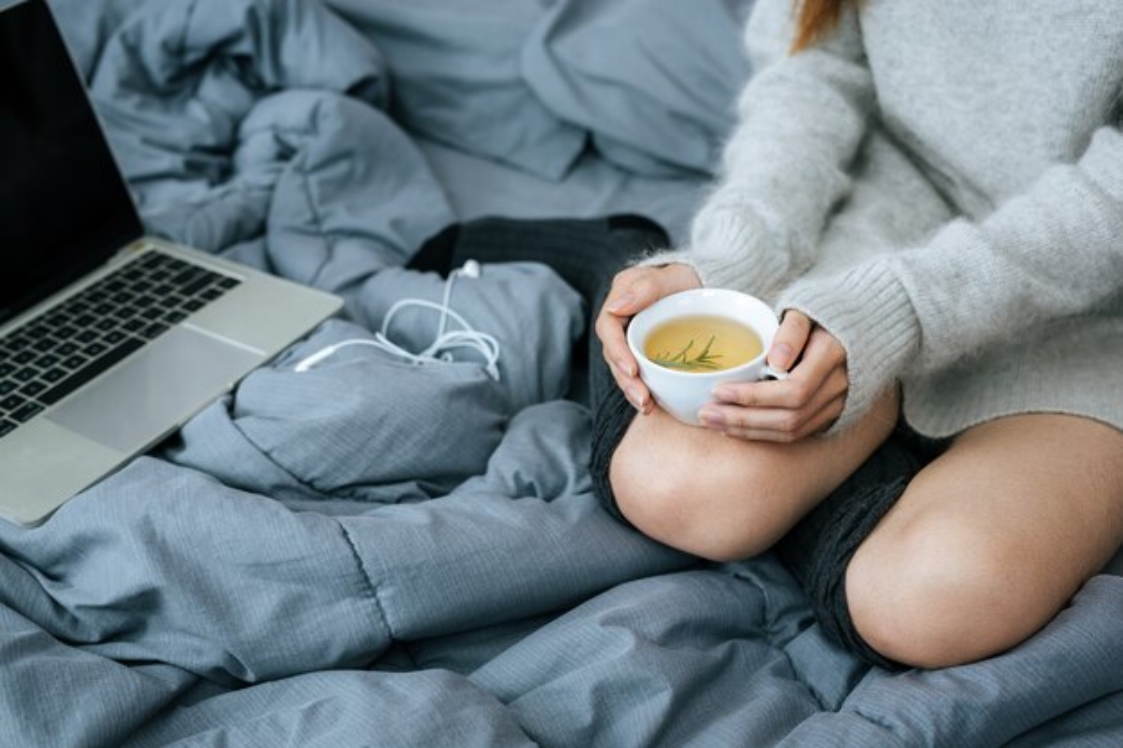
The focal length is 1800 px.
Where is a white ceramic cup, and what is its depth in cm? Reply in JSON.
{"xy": [700, 382], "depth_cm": 118.9}
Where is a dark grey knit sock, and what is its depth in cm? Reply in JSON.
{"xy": [844, 537], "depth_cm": 127.4}
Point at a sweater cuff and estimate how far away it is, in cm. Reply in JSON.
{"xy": [863, 329], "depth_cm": 123.4}
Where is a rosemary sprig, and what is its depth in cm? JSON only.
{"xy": [689, 363], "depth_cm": 123.4}
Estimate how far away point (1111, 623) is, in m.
1.20
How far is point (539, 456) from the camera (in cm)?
138.3
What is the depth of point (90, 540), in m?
1.25
